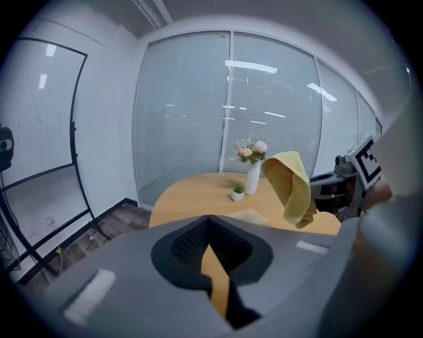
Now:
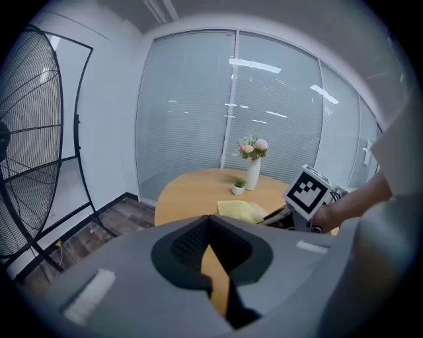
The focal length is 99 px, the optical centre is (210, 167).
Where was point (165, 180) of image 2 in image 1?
[164, 185]
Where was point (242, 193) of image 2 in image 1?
[241, 199]
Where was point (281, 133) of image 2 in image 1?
[280, 134]
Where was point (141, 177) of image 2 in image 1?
[139, 182]
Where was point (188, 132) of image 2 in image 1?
[186, 136]
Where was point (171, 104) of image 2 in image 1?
[168, 108]
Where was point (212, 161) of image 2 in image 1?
[211, 165]
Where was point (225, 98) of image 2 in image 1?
[222, 100]
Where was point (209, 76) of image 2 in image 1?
[205, 78]
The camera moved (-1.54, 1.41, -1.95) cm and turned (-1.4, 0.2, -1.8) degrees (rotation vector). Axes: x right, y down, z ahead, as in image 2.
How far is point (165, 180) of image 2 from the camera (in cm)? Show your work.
Match in image 1: (164, 185)
Lens distortion: small
With the camera's turn undone = (164, 185) rotated by (1.4, -0.2, 1.8) degrees = (163, 181)
Parallax in x = 163 - 165 = -2 px, too small to triangulate
Estimated depth ~ 113.3 cm
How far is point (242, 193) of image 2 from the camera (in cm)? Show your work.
Match in image 1: (241, 199)
Lens distortion: small
With the camera's turn undone = (241, 199) rotated by (1.4, -0.2, 1.8) degrees = (239, 197)
Parallax in y = 197 - 193 = 4 px, too small to triangulate
Estimated depth ~ 51.1 cm
